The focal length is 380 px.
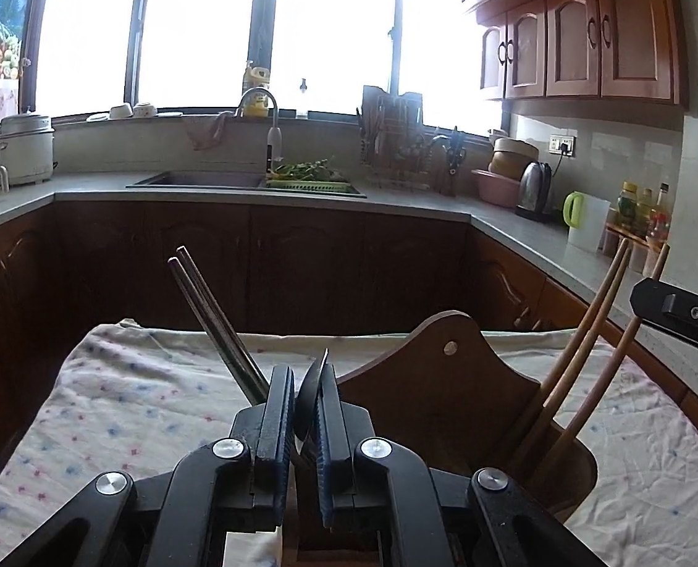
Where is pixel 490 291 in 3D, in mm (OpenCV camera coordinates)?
(418, 23, 1068)

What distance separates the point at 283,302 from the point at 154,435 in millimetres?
976

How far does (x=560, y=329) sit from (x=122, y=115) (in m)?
1.88

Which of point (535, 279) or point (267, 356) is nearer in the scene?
point (267, 356)

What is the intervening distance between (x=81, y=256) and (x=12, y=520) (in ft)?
3.85

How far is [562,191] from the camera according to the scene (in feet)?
4.68

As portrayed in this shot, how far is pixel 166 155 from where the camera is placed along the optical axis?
4.876 feet

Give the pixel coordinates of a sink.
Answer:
(199, 180)

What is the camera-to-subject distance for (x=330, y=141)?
5.122ft

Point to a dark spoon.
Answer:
(311, 399)

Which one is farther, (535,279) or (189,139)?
(189,139)

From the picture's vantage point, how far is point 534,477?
0.15 meters

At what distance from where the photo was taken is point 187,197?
1.06 meters

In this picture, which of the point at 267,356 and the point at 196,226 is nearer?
the point at 267,356

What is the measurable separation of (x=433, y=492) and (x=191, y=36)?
2043 mm

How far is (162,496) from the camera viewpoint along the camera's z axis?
61 millimetres

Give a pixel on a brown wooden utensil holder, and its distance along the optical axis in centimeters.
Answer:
(440, 380), 16.5 centimeters

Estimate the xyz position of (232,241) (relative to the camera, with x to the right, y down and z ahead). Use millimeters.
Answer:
(-360, -132, 1142)

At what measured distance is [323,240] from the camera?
1.18 m

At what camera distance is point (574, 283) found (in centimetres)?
70.2
